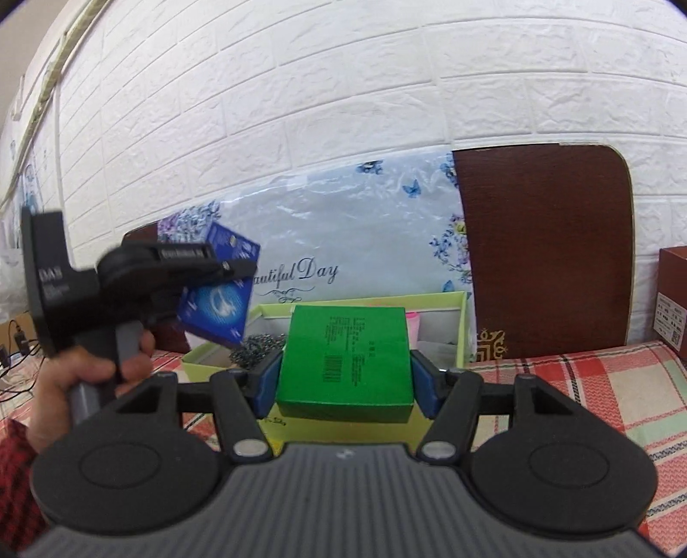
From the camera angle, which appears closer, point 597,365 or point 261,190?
point 597,365

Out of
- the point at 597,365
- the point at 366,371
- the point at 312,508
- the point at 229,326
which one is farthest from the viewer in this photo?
the point at 597,365

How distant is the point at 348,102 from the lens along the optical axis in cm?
35.3

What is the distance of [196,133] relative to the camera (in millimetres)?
442

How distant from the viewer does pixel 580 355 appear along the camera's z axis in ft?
0.96

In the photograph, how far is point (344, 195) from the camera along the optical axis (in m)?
0.36

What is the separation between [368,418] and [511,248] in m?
0.28

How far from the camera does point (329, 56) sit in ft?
1.11

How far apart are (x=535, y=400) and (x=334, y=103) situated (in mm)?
387

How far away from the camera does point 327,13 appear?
319 mm

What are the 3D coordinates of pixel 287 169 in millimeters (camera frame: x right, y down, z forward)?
(-75, -146, 407)

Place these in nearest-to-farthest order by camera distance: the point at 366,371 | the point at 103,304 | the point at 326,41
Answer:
1. the point at 366,371
2. the point at 103,304
3. the point at 326,41

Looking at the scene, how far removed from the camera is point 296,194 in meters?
0.39

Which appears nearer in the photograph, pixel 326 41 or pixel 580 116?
pixel 580 116

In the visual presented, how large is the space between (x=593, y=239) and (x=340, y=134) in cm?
32.6

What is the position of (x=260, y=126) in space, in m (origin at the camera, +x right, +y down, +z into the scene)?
(-0.116, -0.213, 0.402)

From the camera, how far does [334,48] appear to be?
0.33 m

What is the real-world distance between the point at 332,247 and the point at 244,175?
17.6 cm

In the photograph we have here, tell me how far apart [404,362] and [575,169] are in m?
0.31

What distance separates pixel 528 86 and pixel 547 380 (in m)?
0.33

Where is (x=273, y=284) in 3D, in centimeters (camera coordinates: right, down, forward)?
(-9.6, 0.8, 43.6)

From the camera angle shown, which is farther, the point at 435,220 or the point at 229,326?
the point at 435,220

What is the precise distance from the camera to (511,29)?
0.25m
